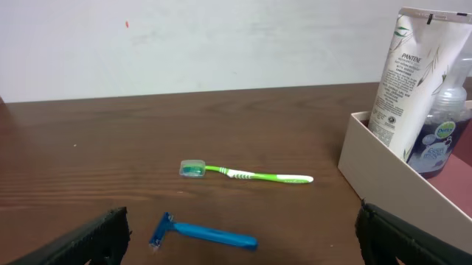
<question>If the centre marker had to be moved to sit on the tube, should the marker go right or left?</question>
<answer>right</answer>
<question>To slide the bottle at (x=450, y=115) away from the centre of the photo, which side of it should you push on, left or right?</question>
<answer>left</answer>
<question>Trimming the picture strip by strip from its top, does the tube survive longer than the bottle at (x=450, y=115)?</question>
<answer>no</answer>
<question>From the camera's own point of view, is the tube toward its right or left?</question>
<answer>right</answer>
